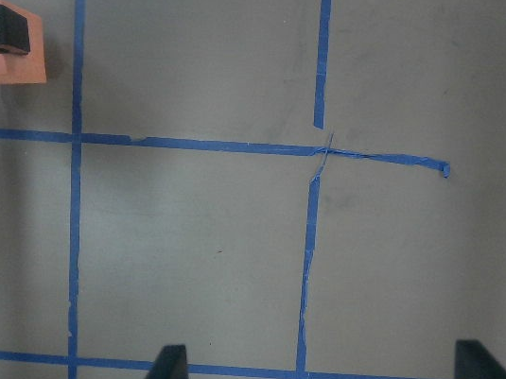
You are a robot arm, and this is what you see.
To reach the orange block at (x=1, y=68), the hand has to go left.
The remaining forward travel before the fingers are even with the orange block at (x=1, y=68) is 21.9 centimetres.
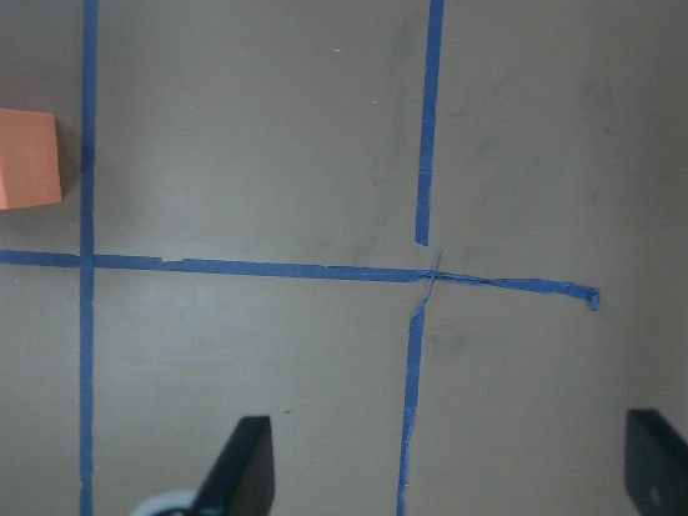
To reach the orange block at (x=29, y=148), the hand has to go left.
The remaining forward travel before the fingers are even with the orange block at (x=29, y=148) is 23.0 centimetres.
